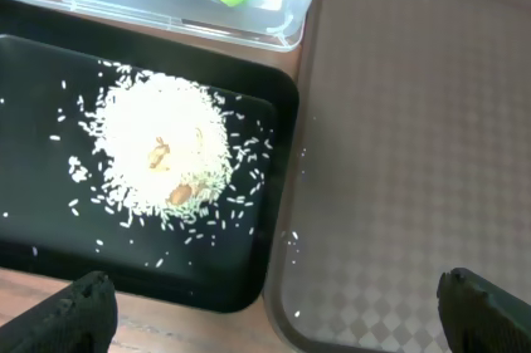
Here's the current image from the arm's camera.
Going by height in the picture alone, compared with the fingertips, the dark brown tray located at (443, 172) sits higher.
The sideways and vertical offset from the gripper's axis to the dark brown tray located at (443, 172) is 0.153m right and 0.111m down.
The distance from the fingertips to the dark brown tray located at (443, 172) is 0.316m.
